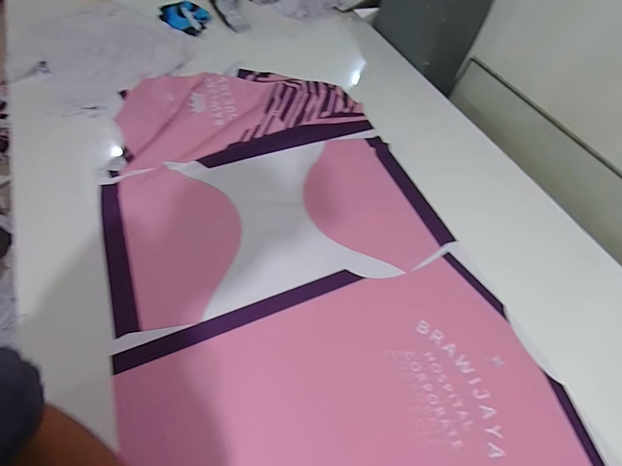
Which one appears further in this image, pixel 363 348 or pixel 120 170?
pixel 120 170

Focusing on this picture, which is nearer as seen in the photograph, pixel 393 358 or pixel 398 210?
pixel 393 358

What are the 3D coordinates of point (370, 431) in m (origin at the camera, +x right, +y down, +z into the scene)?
(0.106, 0.356, 0.579)

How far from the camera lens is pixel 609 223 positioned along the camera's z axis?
0.90 metres

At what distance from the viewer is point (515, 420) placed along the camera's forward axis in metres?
0.57

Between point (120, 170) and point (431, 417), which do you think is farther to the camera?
point (120, 170)

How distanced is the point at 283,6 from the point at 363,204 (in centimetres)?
90.7

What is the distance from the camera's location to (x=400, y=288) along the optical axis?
2.251ft

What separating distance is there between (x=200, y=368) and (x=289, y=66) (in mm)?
1037

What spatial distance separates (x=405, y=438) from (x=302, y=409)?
0.19 m

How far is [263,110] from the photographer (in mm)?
926

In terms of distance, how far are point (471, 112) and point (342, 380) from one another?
968 millimetres

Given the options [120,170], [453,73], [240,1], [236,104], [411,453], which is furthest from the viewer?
[240,1]

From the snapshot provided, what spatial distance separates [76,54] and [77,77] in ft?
0.33

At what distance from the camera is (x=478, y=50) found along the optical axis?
101.7 cm

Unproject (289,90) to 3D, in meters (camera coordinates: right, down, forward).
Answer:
(-0.064, -0.430, 0.962)

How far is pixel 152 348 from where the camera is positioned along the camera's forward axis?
1.951 ft

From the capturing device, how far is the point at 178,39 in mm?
1084

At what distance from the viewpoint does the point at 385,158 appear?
0.86m

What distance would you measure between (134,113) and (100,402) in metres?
0.73

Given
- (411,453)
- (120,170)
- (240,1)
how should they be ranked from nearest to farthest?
(411,453)
(120,170)
(240,1)

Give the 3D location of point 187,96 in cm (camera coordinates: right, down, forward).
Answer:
(-34.7, -38.3, 88.9)

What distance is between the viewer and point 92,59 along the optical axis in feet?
3.28
